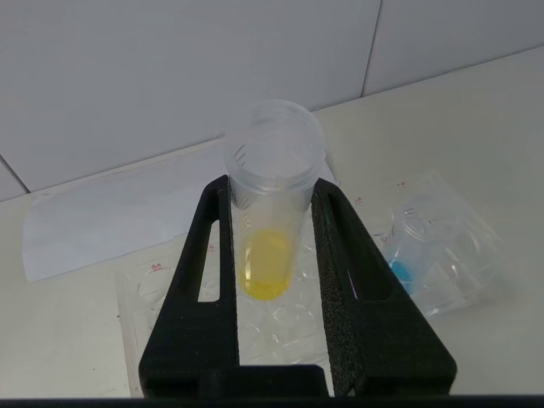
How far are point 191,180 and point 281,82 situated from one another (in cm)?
14.3

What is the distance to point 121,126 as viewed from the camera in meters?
0.36

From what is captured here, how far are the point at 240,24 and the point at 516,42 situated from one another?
1.272 ft

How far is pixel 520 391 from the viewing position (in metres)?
0.26

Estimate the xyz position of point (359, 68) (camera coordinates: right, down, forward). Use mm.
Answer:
(99, -155, 424)

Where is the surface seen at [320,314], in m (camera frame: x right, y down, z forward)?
(0.036, 0.084, 0.283)

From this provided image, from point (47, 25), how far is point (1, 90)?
0.07 meters

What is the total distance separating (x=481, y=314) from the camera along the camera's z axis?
290 millimetres

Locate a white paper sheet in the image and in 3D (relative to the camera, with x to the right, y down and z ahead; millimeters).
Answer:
(110, 221), at (-155, 17, 340)

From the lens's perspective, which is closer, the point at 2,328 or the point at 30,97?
the point at 2,328

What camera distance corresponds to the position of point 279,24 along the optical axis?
34.4 centimetres

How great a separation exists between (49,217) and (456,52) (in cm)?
50.5

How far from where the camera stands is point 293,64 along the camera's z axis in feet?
1.26

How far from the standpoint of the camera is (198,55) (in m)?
0.34

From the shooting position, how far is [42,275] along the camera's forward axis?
30.7 cm

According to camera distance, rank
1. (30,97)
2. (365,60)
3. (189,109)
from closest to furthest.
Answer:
(30,97)
(189,109)
(365,60)

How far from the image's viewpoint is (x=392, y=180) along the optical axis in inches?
14.72

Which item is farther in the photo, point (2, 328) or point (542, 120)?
point (542, 120)

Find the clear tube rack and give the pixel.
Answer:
[275, 335]
